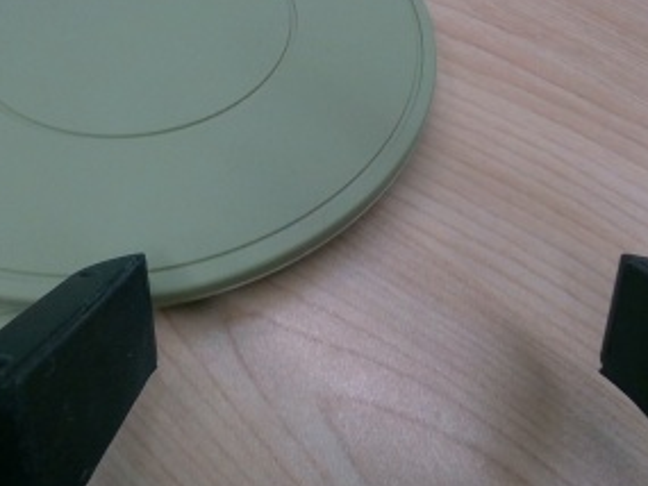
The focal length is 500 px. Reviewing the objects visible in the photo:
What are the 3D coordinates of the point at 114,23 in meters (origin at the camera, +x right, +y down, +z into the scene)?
(-0.055, -0.057, 0.129)

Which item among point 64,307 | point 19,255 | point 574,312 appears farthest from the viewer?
point 574,312

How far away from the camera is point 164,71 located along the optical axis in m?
0.120

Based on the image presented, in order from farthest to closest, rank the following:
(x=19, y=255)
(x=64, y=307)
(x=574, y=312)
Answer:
(x=574, y=312) → (x=19, y=255) → (x=64, y=307)

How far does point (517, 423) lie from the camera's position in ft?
0.345

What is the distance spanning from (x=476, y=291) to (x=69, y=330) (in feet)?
0.289

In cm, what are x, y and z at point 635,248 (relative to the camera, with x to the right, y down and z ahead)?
(8.2, 0.1, 12.7)

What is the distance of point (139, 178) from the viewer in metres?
0.102

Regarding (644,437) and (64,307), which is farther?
(644,437)

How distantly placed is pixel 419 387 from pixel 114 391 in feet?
0.204

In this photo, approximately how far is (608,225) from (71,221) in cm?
12.9

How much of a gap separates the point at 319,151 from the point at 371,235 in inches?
1.05

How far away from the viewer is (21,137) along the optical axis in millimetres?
104

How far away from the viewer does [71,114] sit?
109 millimetres

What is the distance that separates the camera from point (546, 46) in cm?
16.0

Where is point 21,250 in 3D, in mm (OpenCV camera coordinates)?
(-57, 1, 94)

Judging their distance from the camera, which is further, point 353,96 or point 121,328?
point 353,96

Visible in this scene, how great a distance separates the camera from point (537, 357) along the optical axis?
11.2 cm

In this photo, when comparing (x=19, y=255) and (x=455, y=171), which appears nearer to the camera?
(x=19, y=255)

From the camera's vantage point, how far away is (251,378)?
10.6 cm

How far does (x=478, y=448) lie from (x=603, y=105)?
11.1 centimetres

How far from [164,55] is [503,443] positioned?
0.120 m

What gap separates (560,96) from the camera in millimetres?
150
